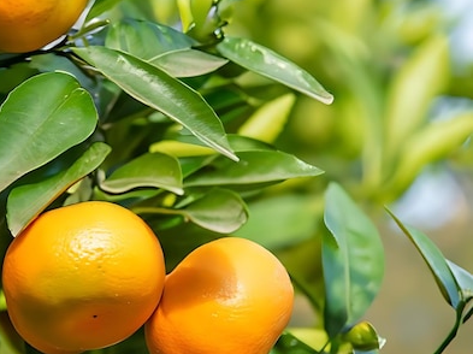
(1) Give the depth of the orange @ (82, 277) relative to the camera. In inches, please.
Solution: That's 20.4 inches.
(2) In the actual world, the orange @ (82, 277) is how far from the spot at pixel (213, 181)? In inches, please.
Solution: The distance is about 3.7 inches.
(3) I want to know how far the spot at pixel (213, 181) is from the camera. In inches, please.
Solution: The camera is 23.1 inches from the spot at pixel (213, 181).
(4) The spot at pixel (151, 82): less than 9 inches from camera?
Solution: nope
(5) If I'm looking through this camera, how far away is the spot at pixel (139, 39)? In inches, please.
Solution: The depth is 22.7 inches.
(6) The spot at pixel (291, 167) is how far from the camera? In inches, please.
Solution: 22.5 inches from the camera.
